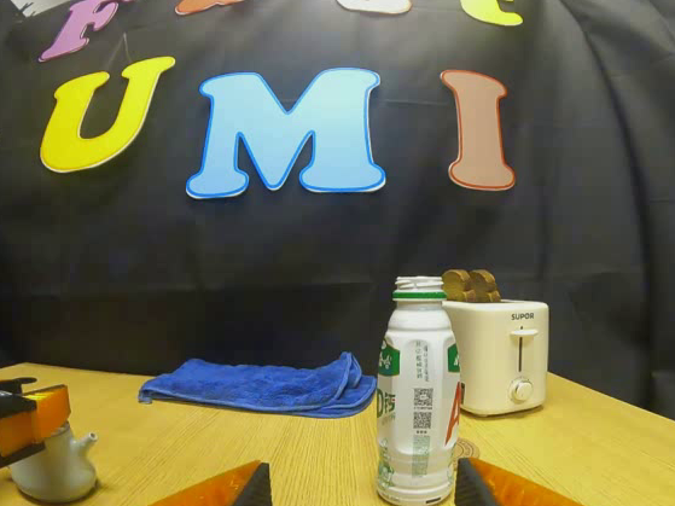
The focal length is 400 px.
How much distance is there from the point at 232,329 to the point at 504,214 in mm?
562

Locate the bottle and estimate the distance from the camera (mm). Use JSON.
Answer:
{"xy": [417, 395], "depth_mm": 245}

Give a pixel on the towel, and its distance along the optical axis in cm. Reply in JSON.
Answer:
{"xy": [257, 389], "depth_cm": 51.3}

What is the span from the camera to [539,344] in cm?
43.8

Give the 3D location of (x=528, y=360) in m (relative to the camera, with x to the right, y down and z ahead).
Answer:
(0.245, 0.151, 0.433)

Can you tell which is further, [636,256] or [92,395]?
[636,256]

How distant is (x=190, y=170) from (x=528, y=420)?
0.720m

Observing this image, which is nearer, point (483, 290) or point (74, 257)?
point (483, 290)

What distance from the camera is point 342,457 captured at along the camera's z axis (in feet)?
1.131

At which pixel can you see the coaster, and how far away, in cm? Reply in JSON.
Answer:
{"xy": [466, 449], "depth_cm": 33.7}

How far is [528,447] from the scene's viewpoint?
33.0 cm

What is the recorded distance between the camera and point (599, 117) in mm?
702

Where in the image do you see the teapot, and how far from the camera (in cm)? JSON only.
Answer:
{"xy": [56, 467], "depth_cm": 19.3}

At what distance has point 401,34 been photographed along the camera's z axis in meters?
0.724

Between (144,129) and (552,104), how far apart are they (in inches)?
34.47

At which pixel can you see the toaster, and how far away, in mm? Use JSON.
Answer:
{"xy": [505, 353], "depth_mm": 433}

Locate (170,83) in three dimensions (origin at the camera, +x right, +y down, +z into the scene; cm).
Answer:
(-35.6, -42.0, 70.1)

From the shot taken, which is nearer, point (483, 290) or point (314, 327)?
point (483, 290)

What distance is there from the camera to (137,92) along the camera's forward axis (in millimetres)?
701

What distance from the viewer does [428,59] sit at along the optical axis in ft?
2.352

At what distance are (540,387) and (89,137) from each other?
3.290 ft

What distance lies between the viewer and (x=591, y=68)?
2.373 feet
